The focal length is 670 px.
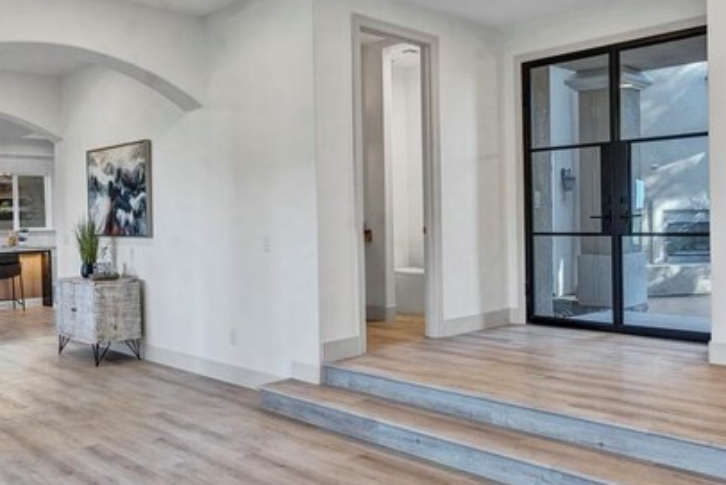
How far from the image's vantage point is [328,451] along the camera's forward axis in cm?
406

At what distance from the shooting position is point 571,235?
6.05 meters

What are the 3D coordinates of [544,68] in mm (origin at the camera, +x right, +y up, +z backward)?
(1756, 1680, -6219)

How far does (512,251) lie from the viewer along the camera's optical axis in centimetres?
642

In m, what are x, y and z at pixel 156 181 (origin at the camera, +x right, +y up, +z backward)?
(-1.98, 0.60, -6.76)

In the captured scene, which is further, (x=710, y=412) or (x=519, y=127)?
(x=519, y=127)

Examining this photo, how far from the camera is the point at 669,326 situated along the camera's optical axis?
542 cm

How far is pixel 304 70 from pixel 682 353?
139 inches

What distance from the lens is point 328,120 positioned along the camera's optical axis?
197 inches

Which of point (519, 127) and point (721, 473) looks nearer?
point (721, 473)

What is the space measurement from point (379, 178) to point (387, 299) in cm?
136

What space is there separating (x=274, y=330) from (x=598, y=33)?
3.74m

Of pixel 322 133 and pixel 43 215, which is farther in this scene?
pixel 43 215

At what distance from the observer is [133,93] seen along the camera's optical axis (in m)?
7.11

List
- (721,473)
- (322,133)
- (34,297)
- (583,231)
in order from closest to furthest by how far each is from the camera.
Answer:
1. (721,473)
2. (322,133)
3. (583,231)
4. (34,297)

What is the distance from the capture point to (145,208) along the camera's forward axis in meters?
6.88

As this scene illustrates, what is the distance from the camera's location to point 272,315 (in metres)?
5.38

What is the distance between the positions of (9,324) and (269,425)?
6557 mm

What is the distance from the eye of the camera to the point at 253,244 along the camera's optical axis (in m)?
5.56

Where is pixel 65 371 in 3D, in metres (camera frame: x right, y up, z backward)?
(-2.74, -1.19, -6.66)

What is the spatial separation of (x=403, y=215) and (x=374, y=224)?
109cm

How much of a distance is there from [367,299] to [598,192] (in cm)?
284

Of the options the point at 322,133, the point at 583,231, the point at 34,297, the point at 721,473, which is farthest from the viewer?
the point at 34,297
